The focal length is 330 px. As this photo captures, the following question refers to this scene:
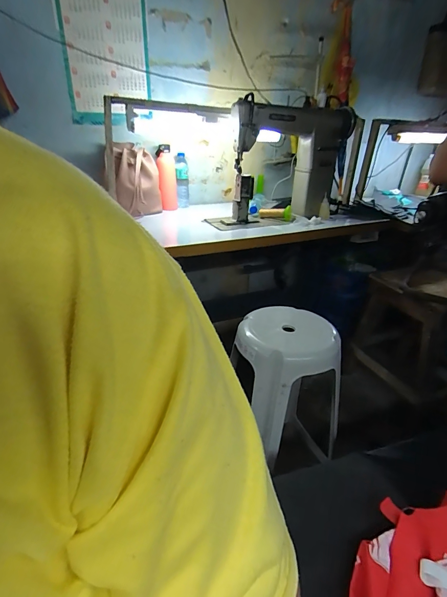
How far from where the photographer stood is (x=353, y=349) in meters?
1.488

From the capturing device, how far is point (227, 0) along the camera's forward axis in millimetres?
1577

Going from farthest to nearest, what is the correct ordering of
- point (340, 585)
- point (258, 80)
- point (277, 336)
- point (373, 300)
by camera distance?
point (258, 80) → point (373, 300) → point (277, 336) → point (340, 585)

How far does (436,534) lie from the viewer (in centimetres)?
44.2

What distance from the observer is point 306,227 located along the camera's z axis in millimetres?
1275

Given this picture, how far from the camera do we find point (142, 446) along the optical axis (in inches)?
4.49

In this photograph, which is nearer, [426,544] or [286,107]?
[426,544]

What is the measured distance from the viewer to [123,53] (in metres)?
1.294

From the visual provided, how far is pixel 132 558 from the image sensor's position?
11.3cm

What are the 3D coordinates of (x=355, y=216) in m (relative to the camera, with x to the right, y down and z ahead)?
(0.544, -0.337, 1.368)

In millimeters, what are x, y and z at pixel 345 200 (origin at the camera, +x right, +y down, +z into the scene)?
(589, -470, 1599)

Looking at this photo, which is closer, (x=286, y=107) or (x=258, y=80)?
(x=286, y=107)

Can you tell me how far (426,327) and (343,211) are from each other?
0.583 metres

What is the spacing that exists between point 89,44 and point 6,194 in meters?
1.538

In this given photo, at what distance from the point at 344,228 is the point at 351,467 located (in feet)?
2.991

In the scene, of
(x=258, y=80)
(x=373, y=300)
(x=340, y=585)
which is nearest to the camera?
(x=340, y=585)

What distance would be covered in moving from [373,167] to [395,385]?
38.95 inches

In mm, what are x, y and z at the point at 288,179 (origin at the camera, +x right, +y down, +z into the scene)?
(302, -551, 1534)

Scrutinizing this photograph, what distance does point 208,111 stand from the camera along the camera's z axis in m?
1.187

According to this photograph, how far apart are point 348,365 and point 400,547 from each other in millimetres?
1132

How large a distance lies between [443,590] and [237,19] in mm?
2051

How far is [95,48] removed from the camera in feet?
4.143

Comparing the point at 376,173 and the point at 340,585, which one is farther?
the point at 376,173
